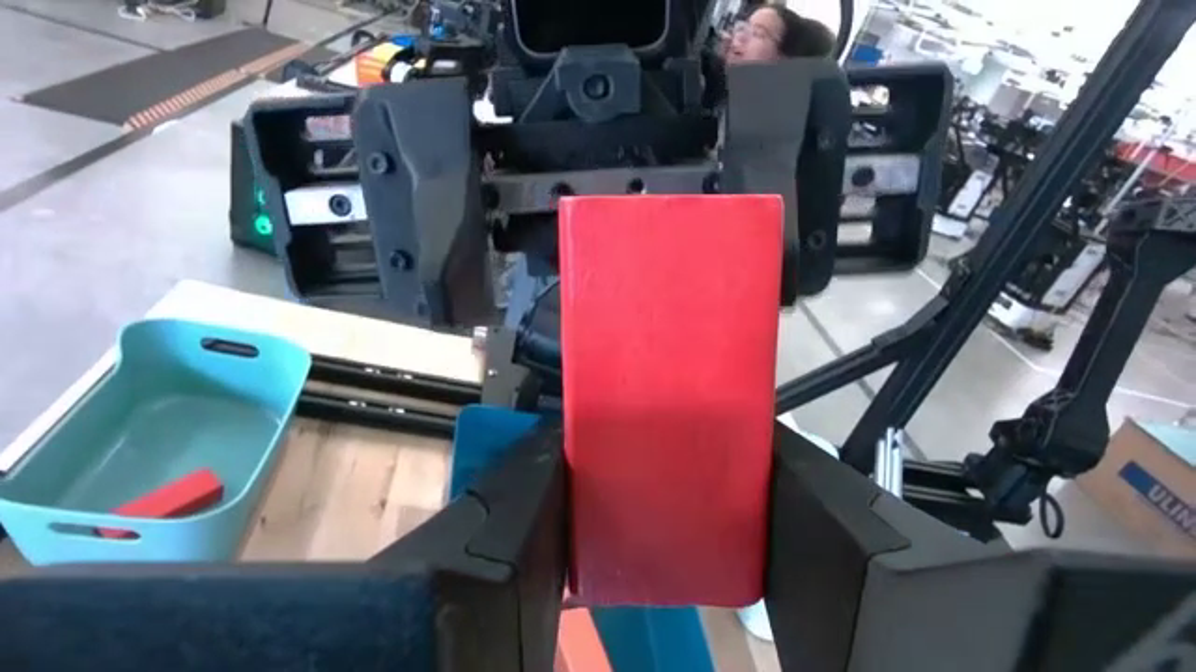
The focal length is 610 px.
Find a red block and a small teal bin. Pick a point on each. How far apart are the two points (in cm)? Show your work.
Red block: at (669, 258), depth ≈ 8.4 cm
Small teal bin: at (189, 409), depth ≈ 51.4 cm
Gap in the image plane ≈ 36.9 cm
Depth gap = 51.4 − 8.4 = 43.0 cm
Total distance = √(gap in the image plane² + depth gap²) = √(36.9² + 43.0²) = 56.7 cm
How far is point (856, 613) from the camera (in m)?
0.062
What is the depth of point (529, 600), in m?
0.070
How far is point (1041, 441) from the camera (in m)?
0.704
